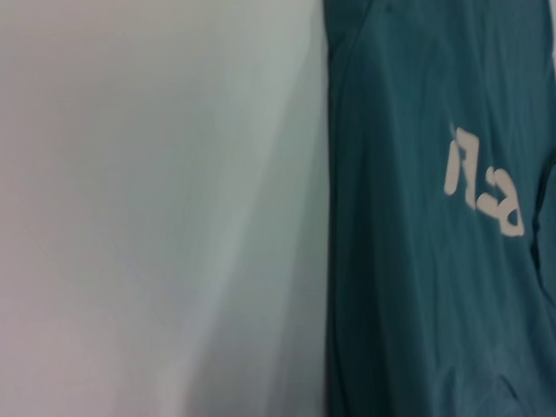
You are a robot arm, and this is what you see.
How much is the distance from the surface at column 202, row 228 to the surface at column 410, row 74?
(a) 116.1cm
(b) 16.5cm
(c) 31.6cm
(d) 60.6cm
(b)
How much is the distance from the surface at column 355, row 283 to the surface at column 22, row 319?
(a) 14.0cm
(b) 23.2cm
(a)
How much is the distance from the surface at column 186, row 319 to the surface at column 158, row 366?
1.5cm
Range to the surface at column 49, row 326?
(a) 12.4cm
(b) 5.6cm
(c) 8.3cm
(a)
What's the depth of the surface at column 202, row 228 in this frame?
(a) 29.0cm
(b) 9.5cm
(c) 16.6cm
(c)
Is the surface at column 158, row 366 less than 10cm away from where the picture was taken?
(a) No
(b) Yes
(a)
